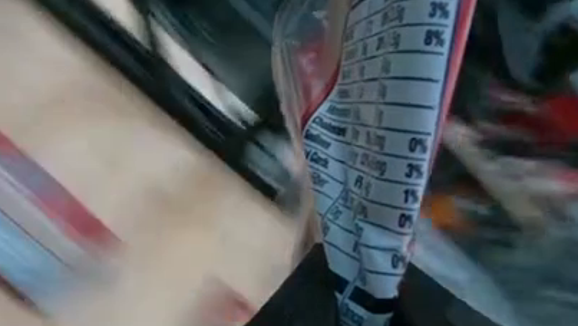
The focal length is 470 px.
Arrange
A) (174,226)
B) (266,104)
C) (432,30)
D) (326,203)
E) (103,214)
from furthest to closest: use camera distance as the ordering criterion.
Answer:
1. (266,104)
2. (174,226)
3. (103,214)
4. (326,203)
5. (432,30)

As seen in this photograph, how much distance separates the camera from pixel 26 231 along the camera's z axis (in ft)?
1.233

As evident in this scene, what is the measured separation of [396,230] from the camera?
0.252 feet

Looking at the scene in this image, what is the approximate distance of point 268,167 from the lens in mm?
677

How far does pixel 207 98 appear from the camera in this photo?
2.286ft

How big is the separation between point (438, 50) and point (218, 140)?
0.589 m

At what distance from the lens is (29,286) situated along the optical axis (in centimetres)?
34.5

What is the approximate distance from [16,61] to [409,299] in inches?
21.47

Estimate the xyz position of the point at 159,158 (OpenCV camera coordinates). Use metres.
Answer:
(-0.156, -0.005, 0.563)

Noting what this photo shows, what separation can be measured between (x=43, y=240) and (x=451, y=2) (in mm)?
398

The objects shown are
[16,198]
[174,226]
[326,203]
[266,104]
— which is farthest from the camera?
[266,104]

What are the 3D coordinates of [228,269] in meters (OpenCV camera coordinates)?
(-0.068, 0.121, 0.521)

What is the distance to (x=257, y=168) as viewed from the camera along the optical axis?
0.665 metres

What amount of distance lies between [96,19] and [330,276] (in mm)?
639

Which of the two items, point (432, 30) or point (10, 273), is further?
point (10, 273)

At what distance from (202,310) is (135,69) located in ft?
1.088

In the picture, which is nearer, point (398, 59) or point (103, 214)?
point (398, 59)

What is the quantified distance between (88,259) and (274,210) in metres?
0.306

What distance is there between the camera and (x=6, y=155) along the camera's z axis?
1.353ft

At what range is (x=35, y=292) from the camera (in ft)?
1.131

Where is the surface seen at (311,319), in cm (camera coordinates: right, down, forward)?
(0.3, 2.3, 6.6)

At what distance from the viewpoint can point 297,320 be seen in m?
0.066

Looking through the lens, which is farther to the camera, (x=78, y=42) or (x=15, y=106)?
(x=78, y=42)
